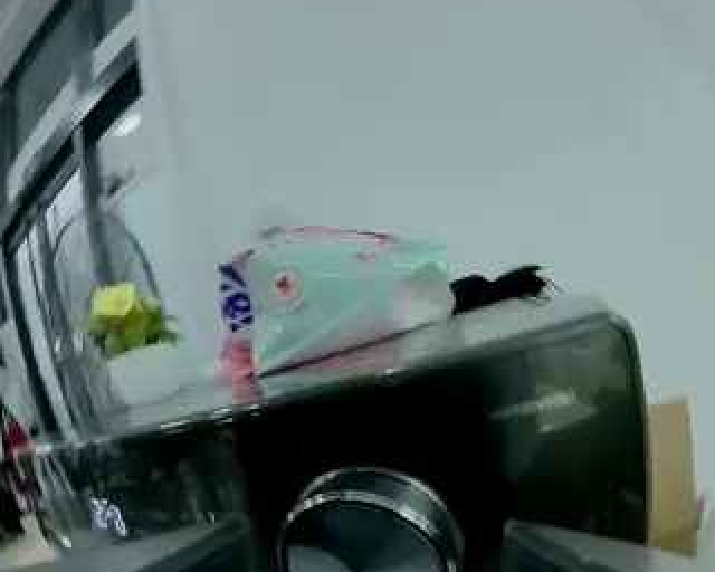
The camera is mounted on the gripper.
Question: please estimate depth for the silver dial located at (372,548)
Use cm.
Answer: 8.5

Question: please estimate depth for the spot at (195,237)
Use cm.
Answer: 114.2

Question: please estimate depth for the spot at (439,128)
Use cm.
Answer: 86.5

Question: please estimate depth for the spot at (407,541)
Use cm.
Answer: 8.2

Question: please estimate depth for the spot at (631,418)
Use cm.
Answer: 8.4

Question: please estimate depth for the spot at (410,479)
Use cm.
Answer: 9.9

